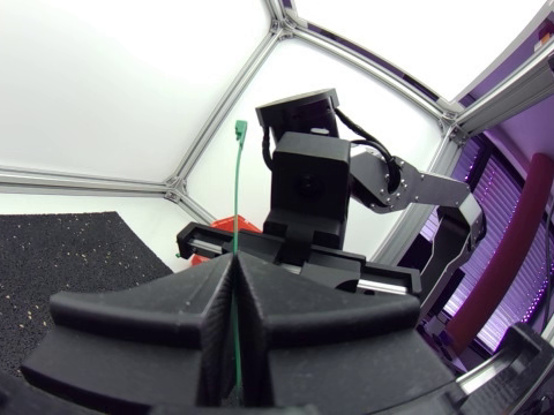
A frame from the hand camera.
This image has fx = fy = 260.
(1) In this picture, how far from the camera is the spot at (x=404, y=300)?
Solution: About 44 millimeters.
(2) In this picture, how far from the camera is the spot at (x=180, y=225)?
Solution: About 745 millimeters.
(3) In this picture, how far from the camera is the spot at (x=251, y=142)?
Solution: About 860 millimeters.
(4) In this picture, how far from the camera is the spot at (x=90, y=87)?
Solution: About 387 millimeters.
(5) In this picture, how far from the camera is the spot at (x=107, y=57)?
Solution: About 375 millimeters.
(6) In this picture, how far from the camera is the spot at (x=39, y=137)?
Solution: About 341 millimeters.
